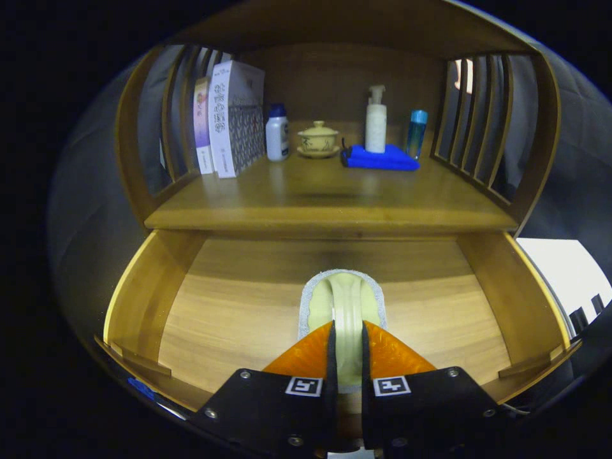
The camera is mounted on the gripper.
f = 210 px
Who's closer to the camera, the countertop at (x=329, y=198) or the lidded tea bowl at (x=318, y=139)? The countertop is nearer the lens.
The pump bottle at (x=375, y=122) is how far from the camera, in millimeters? Roughly 351 mm from the viewpoint.
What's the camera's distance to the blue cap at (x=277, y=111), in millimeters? 321 mm.
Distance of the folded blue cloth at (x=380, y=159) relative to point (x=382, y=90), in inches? Approximately 7.7 in.
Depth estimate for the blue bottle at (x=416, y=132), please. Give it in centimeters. Approximately 34.0 cm.
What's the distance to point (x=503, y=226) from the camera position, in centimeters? Roughly 18.6 cm.
